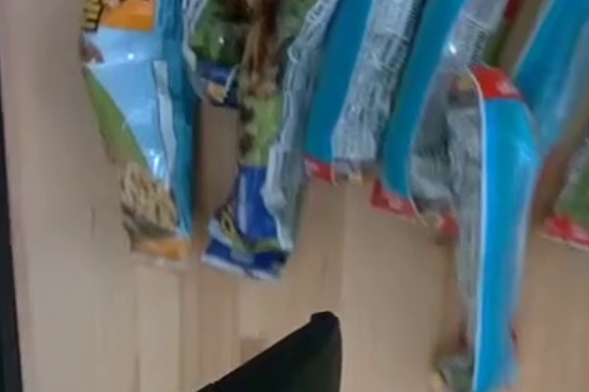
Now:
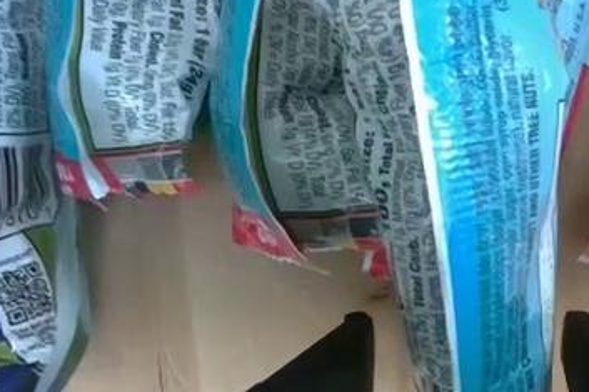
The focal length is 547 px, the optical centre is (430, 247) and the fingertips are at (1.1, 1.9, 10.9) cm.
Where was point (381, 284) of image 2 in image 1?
[445, 236]
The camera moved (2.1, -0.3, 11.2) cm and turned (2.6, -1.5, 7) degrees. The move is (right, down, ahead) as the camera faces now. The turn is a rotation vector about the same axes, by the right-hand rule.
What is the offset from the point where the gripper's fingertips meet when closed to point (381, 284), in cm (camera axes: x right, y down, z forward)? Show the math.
Match in image 1: (445, 236)
Lens distortion: small
With the camera's turn undone = (445, 236) rotated by (-2.6, 1.5, -7) degrees = (459, 258)
Shift in x = 459 - 381 = 78 px
Pixels from centre = 459 - 430 = 29 px
Depth = (focal length × move right - pixels from centre × move ahead) / shift = (547 × 2.1 - 29 × 11.2) / 78 = (1148.7 - 324.8) / 78 = 823.9 / 78 = 10.6 cm
Right of the camera = (x - centre x) × depth / focal length = (381 - 430) × 10.6 / 547 = -0.9 cm
Down from the camera = (y - centre y) × depth / focal length = (284 - 247) × 10.6 / 547 = 0.7 cm
Offset = (right, down, depth) - fingertips = (-0.9, 0.7, 10.6) - (1.1, 1.9, 10.9) = (-2.0, -1.2, -0.3) cm
Would the fingertips close on that exact spot? maybe
